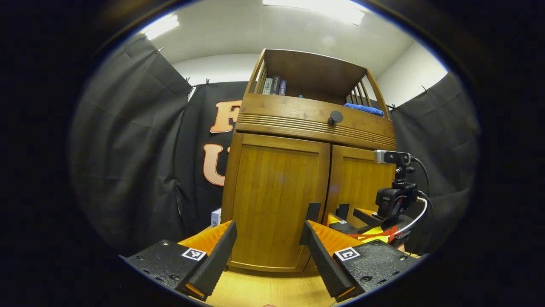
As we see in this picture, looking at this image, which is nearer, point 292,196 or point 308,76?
point 292,196

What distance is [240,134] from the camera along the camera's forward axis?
13.61 inches

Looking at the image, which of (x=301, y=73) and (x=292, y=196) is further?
(x=301, y=73)

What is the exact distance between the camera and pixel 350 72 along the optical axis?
20.15 inches

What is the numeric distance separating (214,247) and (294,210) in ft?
0.893

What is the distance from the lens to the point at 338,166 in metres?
0.328

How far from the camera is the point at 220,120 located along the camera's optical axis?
895 mm

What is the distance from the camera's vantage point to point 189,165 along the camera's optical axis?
0.811 m

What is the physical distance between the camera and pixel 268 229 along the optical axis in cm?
31.4

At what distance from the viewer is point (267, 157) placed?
1.103ft

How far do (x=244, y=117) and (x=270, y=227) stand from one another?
34.3cm

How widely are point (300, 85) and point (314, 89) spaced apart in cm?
9.7

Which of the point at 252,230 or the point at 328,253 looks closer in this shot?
the point at 328,253

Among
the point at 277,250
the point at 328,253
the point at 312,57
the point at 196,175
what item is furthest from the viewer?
the point at 196,175

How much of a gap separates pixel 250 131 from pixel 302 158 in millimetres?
156

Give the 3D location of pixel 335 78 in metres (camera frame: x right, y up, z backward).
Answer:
(0.364, 0.498, -0.593)

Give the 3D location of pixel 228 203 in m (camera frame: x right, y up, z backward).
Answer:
(-0.112, -0.139, -0.319)

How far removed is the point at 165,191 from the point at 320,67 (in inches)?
46.80

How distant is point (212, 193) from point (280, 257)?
0.680 metres

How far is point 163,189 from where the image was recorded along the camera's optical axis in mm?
608

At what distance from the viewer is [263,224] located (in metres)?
0.316

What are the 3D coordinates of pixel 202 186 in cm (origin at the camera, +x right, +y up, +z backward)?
(-47.8, -24.0, -82.9)

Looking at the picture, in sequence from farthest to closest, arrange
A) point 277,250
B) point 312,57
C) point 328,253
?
point 312,57 > point 277,250 > point 328,253
